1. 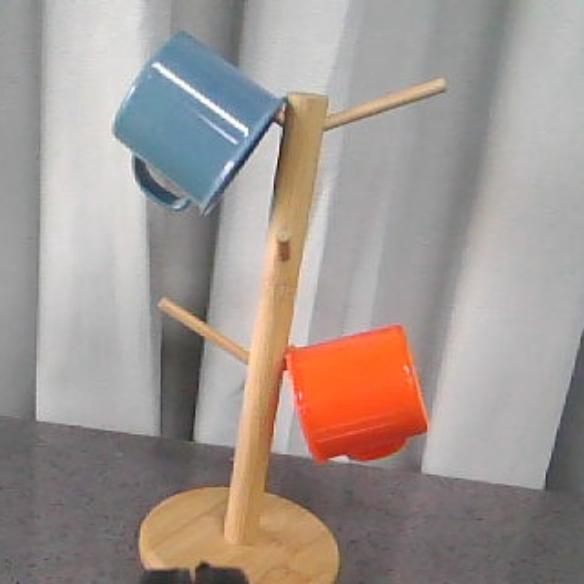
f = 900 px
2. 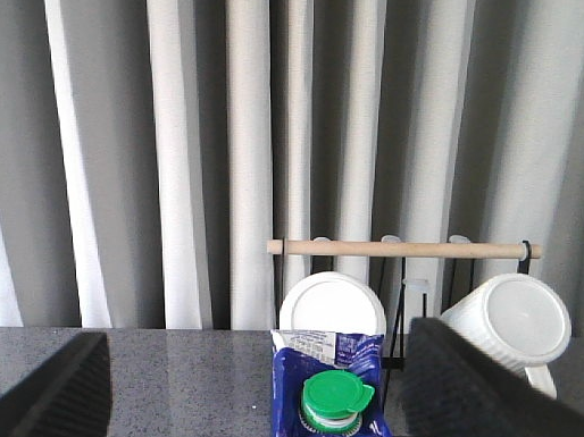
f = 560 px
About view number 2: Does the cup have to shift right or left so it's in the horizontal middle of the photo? Left
